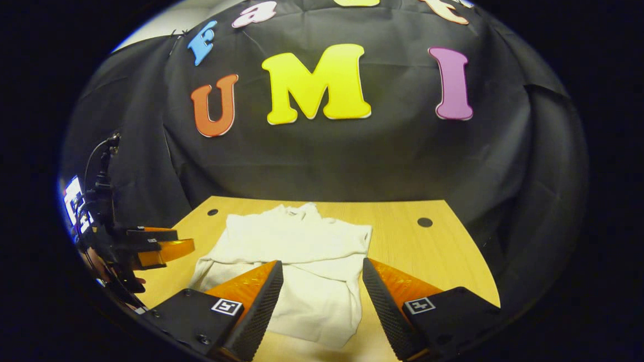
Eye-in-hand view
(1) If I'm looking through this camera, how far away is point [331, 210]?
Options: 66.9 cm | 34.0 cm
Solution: 66.9 cm
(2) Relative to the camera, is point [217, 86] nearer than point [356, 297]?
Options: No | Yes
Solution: No
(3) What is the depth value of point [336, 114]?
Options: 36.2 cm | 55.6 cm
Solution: 55.6 cm
